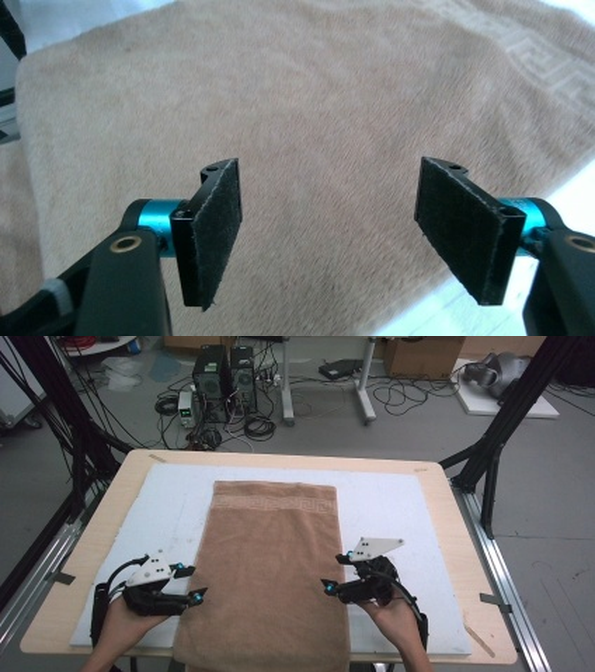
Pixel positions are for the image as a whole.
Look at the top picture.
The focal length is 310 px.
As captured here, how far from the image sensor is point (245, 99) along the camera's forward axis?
0.243 meters

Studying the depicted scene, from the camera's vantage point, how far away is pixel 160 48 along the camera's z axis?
285 millimetres

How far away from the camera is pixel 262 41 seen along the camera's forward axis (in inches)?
11.26

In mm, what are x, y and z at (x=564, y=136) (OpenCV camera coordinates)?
(187, -22, 212)

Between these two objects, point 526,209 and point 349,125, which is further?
point 349,125

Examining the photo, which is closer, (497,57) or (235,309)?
(235,309)

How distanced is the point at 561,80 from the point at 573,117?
0.124ft

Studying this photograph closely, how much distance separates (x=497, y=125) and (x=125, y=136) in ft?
0.884

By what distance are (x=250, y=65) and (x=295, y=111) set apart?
0.230ft

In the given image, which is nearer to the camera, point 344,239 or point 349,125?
point 344,239

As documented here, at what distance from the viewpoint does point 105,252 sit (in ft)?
0.196

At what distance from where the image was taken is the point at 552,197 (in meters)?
0.187

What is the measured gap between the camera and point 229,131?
0.737 ft

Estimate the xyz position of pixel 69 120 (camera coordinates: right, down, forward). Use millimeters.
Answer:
(-177, -36, 235)

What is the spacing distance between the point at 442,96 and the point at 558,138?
0.081 m

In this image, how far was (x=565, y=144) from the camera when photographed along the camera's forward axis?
208 millimetres

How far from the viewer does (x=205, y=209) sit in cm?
7.4
